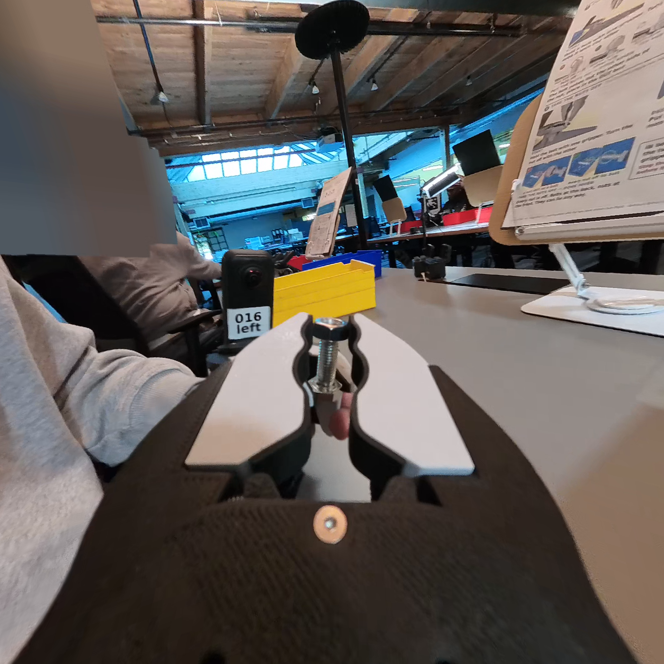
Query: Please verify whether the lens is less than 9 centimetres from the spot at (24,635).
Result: nope
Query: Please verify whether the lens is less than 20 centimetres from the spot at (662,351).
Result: nope
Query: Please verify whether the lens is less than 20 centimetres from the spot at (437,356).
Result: nope
